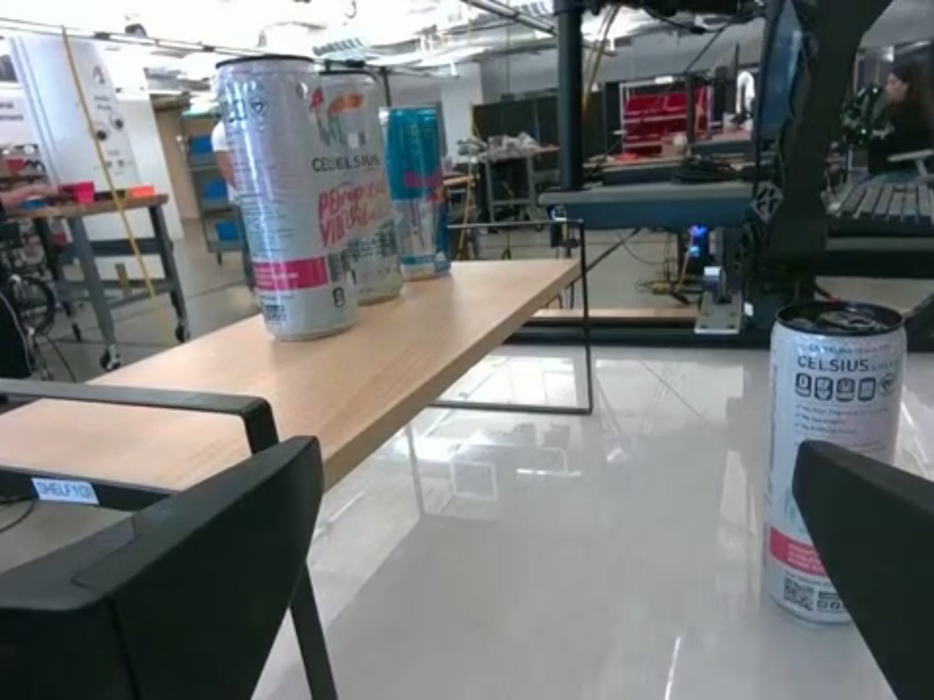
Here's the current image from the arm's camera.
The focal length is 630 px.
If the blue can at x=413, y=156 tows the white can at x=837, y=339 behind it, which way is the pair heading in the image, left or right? Left
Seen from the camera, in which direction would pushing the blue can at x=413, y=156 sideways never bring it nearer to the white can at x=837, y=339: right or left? Left
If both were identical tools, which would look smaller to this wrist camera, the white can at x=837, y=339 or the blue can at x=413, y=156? The blue can
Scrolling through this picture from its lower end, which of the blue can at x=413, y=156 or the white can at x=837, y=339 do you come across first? The white can
